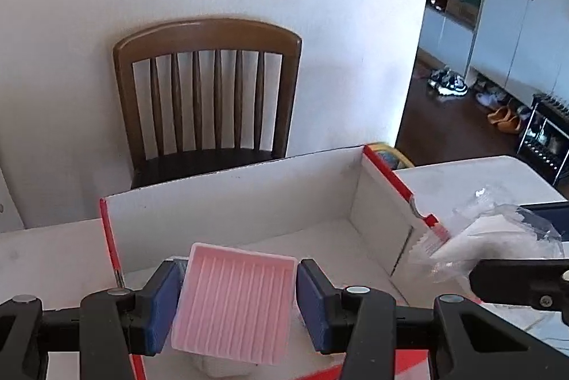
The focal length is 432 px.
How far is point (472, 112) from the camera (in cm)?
232.4
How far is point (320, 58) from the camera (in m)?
1.183
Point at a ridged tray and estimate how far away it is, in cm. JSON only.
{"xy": [234, 309], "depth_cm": 14.0}
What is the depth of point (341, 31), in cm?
114.9
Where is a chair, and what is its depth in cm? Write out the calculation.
Pixel: (208, 96)
Edges: (121, 110), (298, 84)
Span in pixels = √((298 - 121)² + (110 - 84)²) = 179 px
True span ≈ 43.9 cm
Distance from the camera = focal length × true span / span in pixels = 432 × 43.9 / 179 = 105.9 cm
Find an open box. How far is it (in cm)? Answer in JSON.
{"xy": [300, 222], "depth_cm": 47.7}
